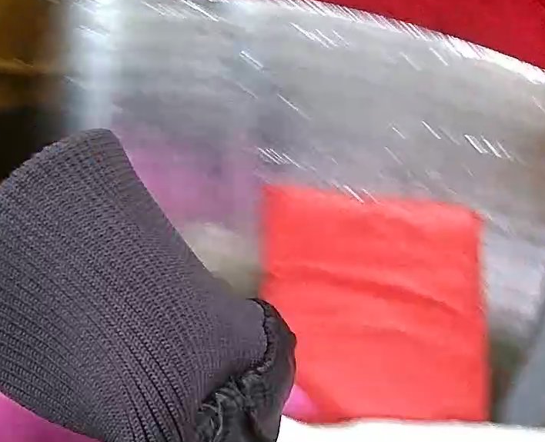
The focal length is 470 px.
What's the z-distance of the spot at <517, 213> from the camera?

893 mm

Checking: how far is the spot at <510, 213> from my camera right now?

895 mm

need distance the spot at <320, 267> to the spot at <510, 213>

434 mm

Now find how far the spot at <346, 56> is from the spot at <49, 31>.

539 mm

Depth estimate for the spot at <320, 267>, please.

813 mm

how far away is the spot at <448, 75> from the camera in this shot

833 mm

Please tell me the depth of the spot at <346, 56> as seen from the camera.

830 mm

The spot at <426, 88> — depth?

843 mm

